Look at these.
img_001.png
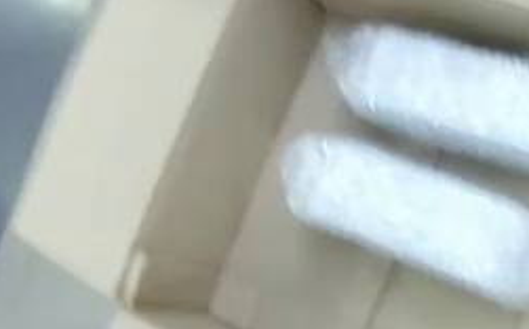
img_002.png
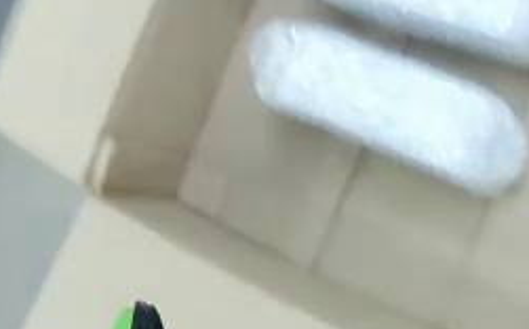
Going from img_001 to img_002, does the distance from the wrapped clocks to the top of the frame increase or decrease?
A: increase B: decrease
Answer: B
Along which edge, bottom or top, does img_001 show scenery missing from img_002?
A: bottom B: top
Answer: B
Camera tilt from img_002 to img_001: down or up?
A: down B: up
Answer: B
